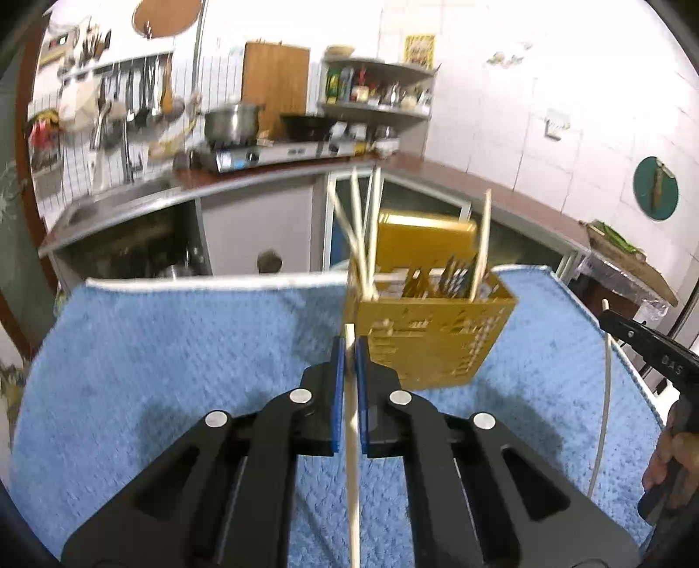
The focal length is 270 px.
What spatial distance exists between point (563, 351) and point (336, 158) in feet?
3.97

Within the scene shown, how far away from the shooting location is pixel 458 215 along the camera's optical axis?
1095 mm

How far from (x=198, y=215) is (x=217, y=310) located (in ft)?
2.10

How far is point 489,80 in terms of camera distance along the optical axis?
1124 mm

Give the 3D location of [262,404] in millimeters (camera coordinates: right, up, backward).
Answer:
(-86, -126, -239)

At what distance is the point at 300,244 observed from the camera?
1.32 m

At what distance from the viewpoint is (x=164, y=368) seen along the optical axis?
0.25m

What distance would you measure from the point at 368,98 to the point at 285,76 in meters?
0.54

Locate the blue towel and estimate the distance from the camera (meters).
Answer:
(175, 350), 0.271 meters

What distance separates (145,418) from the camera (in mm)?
190

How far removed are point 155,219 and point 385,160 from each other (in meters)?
1.18

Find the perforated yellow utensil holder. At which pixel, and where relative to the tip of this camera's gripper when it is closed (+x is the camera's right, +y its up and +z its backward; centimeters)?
[433,341], offset (7.4, -2.1, -9.6)

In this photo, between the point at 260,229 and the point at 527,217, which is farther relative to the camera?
the point at 260,229

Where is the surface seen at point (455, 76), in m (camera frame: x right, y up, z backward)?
(0.672, 1.279, -1.256)

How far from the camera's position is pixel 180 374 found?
0.25 m

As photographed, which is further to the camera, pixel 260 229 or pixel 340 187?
pixel 340 187

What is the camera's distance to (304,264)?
141.3 centimetres

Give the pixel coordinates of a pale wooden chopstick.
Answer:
[353,459]

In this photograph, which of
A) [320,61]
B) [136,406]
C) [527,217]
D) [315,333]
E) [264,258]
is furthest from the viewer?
[320,61]

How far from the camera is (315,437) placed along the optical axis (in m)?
0.06
